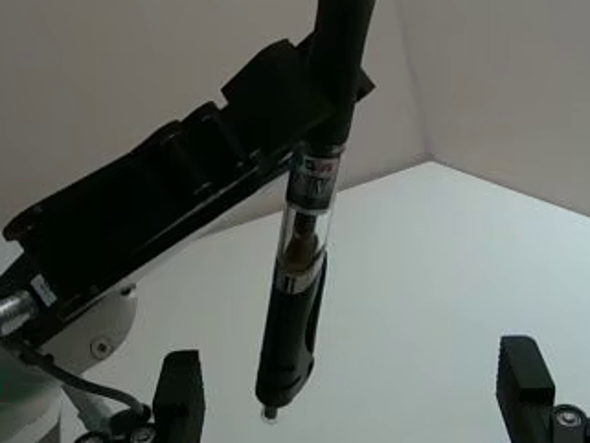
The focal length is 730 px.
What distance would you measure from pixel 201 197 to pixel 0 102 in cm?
66.7

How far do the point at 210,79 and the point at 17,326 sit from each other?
1.995 ft

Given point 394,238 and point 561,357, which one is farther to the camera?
point 394,238

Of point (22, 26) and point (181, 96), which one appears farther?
point (181, 96)

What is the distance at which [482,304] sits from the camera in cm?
57.0

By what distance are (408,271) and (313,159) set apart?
50.8 cm

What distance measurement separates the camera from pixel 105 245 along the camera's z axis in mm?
166

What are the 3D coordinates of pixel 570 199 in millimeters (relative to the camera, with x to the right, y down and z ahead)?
(262, -21, 675)

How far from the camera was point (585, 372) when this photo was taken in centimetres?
46.1

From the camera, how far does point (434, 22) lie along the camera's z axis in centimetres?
78.7

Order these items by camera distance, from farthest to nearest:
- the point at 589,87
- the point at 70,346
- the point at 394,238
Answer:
the point at 394,238 > the point at 589,87 > the point at 70,346

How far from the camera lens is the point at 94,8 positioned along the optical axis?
2.446 feet

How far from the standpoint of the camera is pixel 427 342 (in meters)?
0.544

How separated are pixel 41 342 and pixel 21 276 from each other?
0.026m

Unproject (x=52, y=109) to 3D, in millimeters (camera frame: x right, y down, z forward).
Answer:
(-255, -119, 767)

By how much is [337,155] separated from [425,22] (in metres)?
0.693

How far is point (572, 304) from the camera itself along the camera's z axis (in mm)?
533

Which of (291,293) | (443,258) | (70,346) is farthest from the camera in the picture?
(443,258)

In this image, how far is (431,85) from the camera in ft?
2.785

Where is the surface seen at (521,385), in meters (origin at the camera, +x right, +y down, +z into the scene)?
(0.046, 0.033, 0.149)

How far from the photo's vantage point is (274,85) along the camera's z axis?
14.8cm
